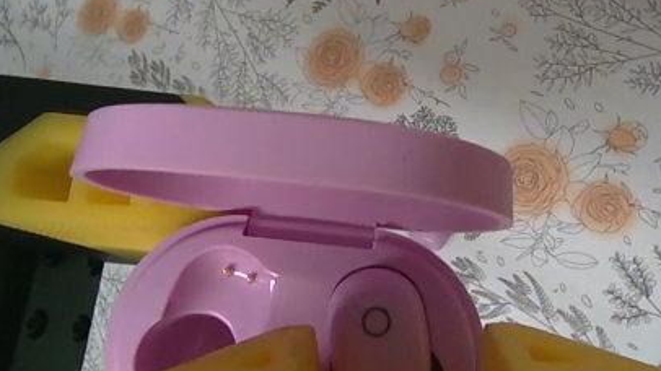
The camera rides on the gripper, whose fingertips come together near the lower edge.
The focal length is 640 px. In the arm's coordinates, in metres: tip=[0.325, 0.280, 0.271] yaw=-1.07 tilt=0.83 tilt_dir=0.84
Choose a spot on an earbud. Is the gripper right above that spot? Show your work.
Earbud: pixel (381, 363)
Spot straight below the gripper: (400, 353)
Gap right in the image ≈ -0.003 m
Gap up in the image ≈ -0.001 m
Image right, in the arm's axes = (cos(yaw), sin(yaw)) = (cos(-1.07), sin(-1.07)) = (0.480, -0.877)
Image up, in the arm's axes = (-sin(yaw), cos(yaw)) = (0.877, 0.480)
Move = gap right * image right + gap up * image up = -0.003 * (0.480, -0.877) + (-0.001) * (0.877, 0.480) = (-0.002, 0.002) m
Goal = tip + move = (0.325, 0.280) + (-0.002, 0.002) = (0.323, 0.282) m
Distance to move = sqrt((-0.002)^2 + 0.002^2) = 0.003 m
Lined up (within 0.02 m)? 0.003 < 0.02, so yes
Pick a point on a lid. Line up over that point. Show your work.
Lid: pixel (292, 165)
Spot straight below the gripper: (400, 353)
Gap right in the image ≈ 0.000 m
Gap up in the image ≈ 0.021 m
Image right, in the arm's axes = (cos(yaw), sin(yaw)) = (cos(-1.07), sin(-1.07)) = (0.480, -0.877)
Image up, in the arm's axes = (-sin(yaw), cos(yaw)) = (0.877, 0.480)
Move = gap right * image right + gap up * image up = 0.000 * (0.480, -0.877) + 0.021 * (0.877, 0.480) = (0.018, 0.010) m
Goal = tip + move = (0.325, 0.280) + (0.018, 0.010) = (0.343, 0.290) m
Distance to move = sqrt(0.018^2 + 0.010^2) = 0.021 m
Lined up already (within 0.02 m)? 0.021 >= 0.02, so no
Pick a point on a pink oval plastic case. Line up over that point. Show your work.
Pink oval plastic case: pixel (241, 266)
Spot straight below the gripper: (400, 353)
Gap right in the image ≈ -0.025 m
Gap up in the image ≈ 0.014 m
Image right, in the arm's axes = (cos(yaw), sin(yaw)) = (cos(-1.07), sin(-1.07)) = (0.480, -0.877)
Image up, in the arm's axes = (-sin(yaw), cos(yaw)) = (0.877, 0.480)
Move = gap right * image right + gap up * image up = -0.025 * (0.480, -0.877) + 0.014 * (0.877, 0.480) = (0.000, 0.029) m
Goal = tip + move = (0.325, 0.280) + (0.000, 0.029) = (0.325, 0.309) m
Distance to move = sqrt(0.000^2 + 0.029^2) = 0.029 m
Lined up already (within 0.02 m)? 0.029 >= 0.02, so no
